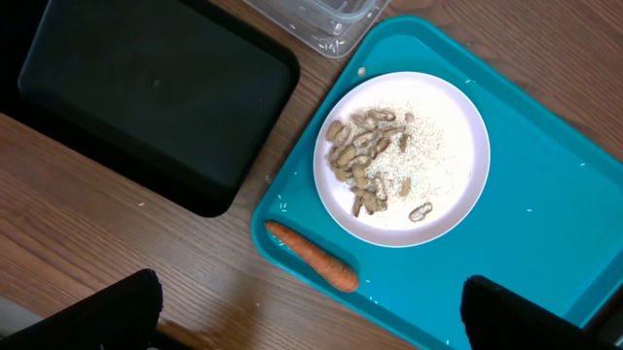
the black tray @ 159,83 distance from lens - 33.0 cm
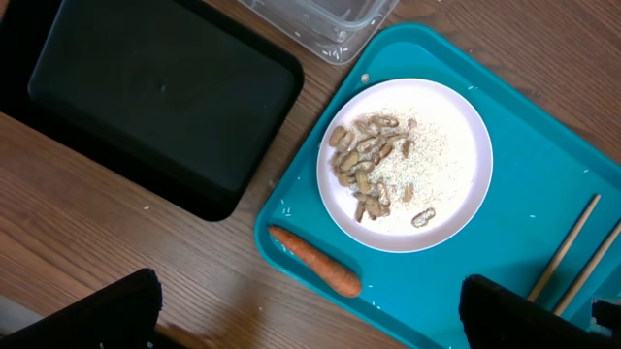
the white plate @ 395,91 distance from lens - 33.1 cm
